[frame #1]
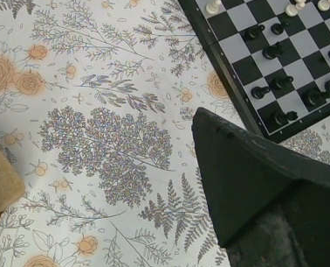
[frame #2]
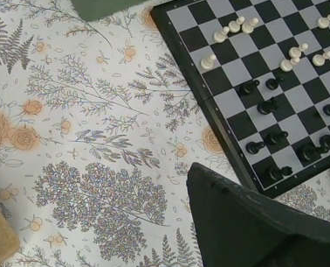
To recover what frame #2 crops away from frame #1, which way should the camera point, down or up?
down

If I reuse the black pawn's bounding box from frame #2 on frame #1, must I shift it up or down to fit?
up

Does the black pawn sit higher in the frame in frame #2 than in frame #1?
no

